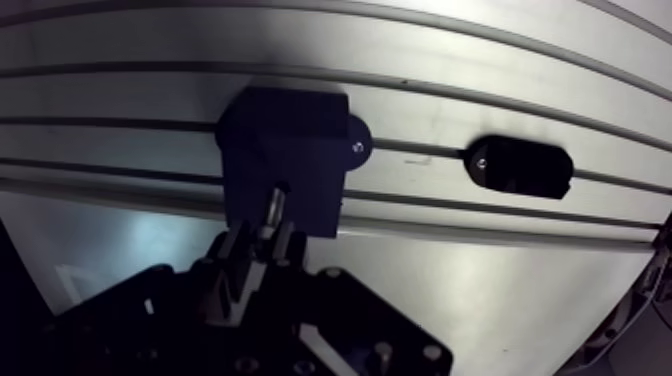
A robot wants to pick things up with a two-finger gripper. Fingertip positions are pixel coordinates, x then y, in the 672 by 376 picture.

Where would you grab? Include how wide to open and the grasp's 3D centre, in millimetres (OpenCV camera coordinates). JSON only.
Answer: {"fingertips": [[502, 204], [529, 122]], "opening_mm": 80, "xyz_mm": [150, -27, 287]}

